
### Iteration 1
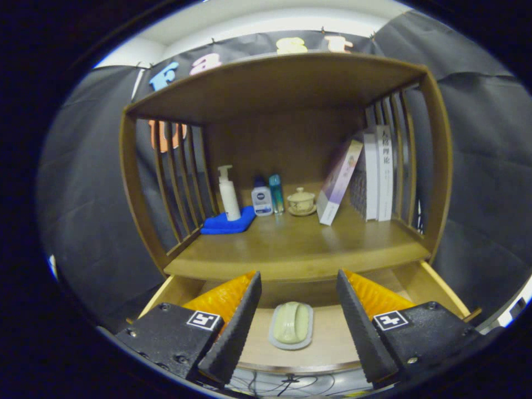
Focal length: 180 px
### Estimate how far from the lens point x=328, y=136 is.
48.4 centimetres

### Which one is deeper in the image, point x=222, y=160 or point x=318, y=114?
Point x=222, y=160

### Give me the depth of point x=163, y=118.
33.5 centimetres


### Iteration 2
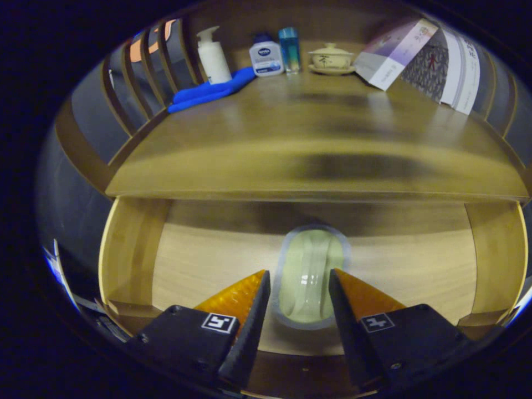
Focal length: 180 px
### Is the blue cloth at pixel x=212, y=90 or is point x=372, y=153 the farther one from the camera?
The blue cloth at pixel x=212, y=90

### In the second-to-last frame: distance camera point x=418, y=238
24.0 centimetres


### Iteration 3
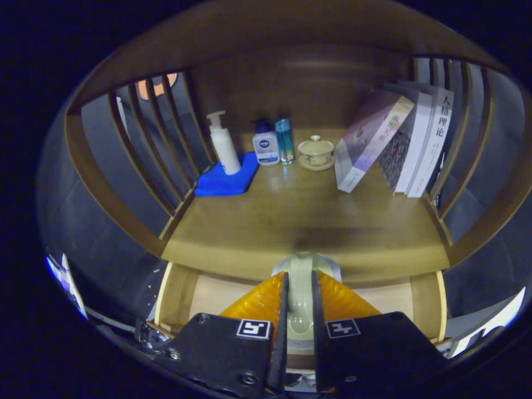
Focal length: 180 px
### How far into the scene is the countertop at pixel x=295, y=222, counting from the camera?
30.0 centimetres

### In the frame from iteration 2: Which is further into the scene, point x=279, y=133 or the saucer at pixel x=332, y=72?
The saucer at pixel x=332, y=72


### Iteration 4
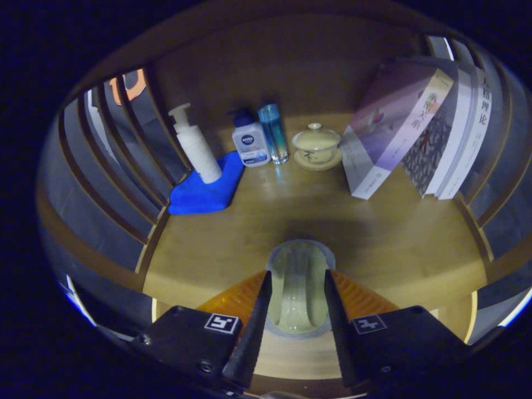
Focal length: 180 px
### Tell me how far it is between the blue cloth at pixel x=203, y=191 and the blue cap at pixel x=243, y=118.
15.8 centimetres

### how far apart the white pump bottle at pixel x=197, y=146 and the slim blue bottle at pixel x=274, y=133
13.8 centimetres

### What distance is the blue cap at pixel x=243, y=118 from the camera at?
27.4 centimetres

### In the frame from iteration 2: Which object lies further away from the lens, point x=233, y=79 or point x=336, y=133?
Point x=233, y=79

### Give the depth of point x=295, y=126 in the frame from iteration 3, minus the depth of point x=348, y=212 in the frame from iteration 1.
-8.0 centimetres

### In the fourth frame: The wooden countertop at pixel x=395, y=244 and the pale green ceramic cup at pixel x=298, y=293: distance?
14.2 centimetres

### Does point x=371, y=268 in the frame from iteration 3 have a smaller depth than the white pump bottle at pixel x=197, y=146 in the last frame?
Yes

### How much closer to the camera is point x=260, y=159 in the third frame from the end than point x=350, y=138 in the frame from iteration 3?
21.3 centimetres

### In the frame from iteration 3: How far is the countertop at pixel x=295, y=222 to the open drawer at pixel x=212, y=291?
26.2 centimetres

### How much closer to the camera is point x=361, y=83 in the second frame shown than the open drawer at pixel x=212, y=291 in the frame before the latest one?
15.2 centimetres

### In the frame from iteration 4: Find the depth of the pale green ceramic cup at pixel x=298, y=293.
11.6 centimetres

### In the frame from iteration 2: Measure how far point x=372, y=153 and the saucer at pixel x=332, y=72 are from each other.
24.4 centimetres

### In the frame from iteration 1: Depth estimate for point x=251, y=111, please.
45.0 centimetres

